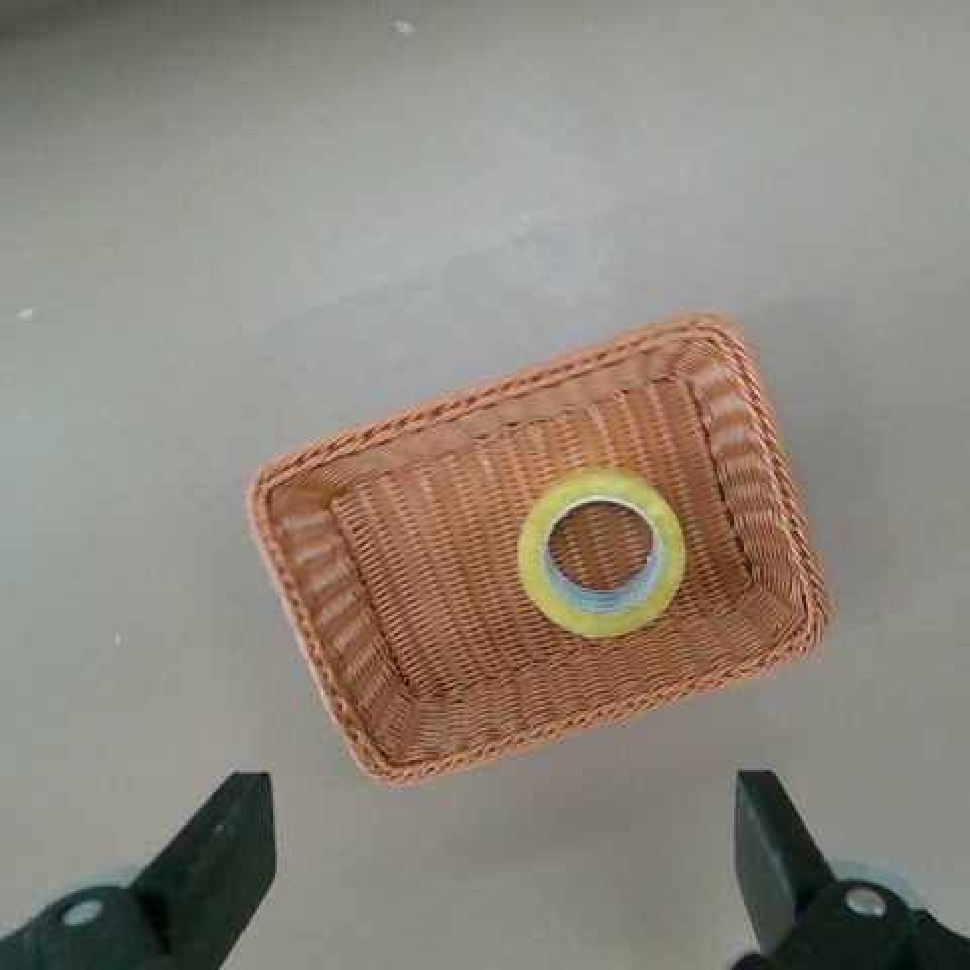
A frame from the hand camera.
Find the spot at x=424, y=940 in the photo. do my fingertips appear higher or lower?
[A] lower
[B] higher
B
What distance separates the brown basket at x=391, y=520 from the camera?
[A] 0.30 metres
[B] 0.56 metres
B
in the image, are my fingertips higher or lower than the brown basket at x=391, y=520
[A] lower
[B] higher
A
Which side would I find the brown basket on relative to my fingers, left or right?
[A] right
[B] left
B
